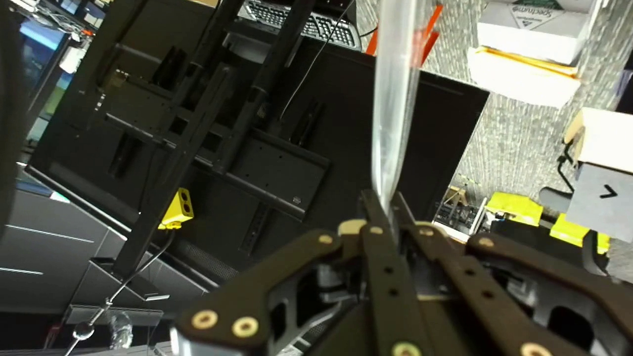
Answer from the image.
pixel x=529, y=29 z distance from camera ... 1.171 meters
pixel x=46, y=245 z distance from camera ... 4.153 meters
pixel x=344, y=115 z distance from camera ... 1.101 meters
pixel x=292, y=293 z distance from camera ... 0.100 meters
pixel x=289, y=55 z distance from camera ... 1.176 meters
pixel x=286, y=54 z distance from camera ... 1.159 meters
